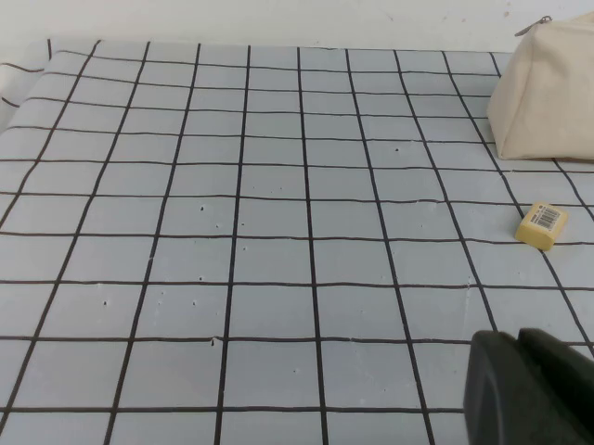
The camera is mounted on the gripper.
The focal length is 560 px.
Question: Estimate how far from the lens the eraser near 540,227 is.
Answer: 36.2 cm

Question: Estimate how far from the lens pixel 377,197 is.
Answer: 39.6 cm

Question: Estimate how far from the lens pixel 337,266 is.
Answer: 34.2 cm

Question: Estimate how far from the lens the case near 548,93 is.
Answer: 39.8 cm

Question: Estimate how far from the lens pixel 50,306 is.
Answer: 30.7 cm

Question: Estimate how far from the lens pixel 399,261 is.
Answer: 34.7 cm

